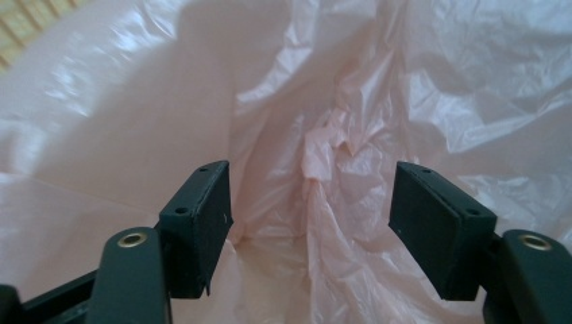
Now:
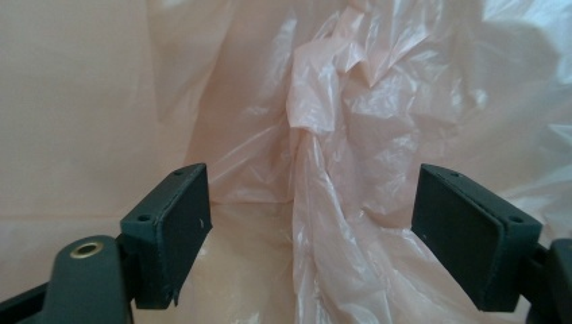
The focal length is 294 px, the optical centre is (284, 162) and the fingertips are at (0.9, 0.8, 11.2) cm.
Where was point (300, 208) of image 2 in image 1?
[311, 227]
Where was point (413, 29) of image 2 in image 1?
[376, 121]
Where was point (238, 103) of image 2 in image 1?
[266, 167]
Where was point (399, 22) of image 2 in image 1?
[366, 118]
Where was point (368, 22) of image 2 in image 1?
[349, 117]
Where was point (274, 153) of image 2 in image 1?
[291, 201]
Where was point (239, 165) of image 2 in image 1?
[266, 209]
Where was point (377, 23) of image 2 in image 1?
[353, 118]
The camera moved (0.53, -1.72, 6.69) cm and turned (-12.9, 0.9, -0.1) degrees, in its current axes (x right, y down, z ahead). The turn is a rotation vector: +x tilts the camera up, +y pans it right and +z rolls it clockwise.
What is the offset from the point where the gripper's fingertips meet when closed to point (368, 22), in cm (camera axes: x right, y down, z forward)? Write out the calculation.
In image 1: (349, 117)
Lens distortion: small, but the parallax is too slight for a reliable depth
Depth by eye ~ 20.1 cm
Right of the camera = (x - centre x) * depth / focal length = (368 - 284) * 20.1 / 294 = 5.7 cm
Down from the camera = (y - centre y) * depth / focal length = (22 - 162) * 20.1 / 294 = -9.6 cm
Offset = (right, down, depth) - fingertips = (5.7, -9.6, 20.1) - (0.9, 0.8, 11.2) = (4.8, -10.4, 8.9) cm
Would the fingertips close on that exact spot? no
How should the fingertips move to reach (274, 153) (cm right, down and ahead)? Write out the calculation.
In image 1: (291, 201)
Lens distortion: small
Corrected for the turn = (291, 201) rotated by (12.9, -0.9, 0.1) degrees = (286, 135)
Shift in y = 135 - 153 = -18 px
Pixels from centre = 135 - 162 = -27 px
Depth = (focal length * move down - pixels from centre * move ahead) / shift = (294 * (-1.72) - (-27) * 6.69) / (-18) = (-505.68 - (-180.63)) / (-18) = -325.05 / (-18) = 18.1 cm
Right of the camera = (x - centre x) * depth / focal length = (274 - 284) * 18.1 / 294 = -0.6 cm
Down from the camera = (y - centre y) * depth / focal length = (153 - 162) * 18.1 / 294 = -0.6 cm
Offset = (right, down, depth) - fingertips = (-0.6, -0.6, 18.1) - (0.9, 0.8, 11.2) = (-1.5, -1.4, 6.9) cm
Would the fingertips close on that exact spot? no
